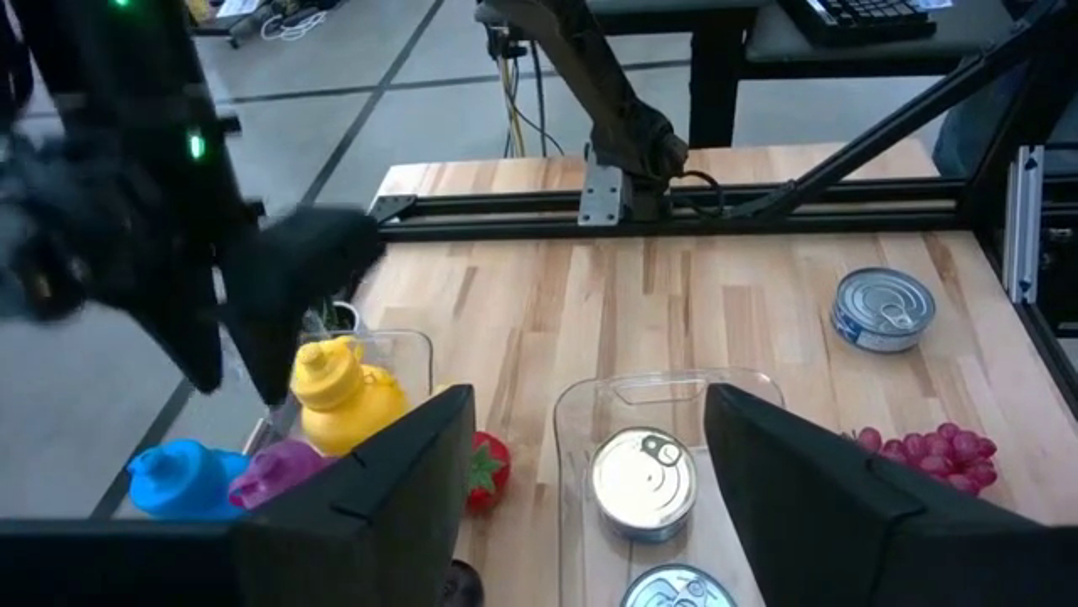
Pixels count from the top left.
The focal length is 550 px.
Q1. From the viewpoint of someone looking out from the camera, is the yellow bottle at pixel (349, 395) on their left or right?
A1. left

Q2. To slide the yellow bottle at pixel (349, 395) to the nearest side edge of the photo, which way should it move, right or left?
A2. left

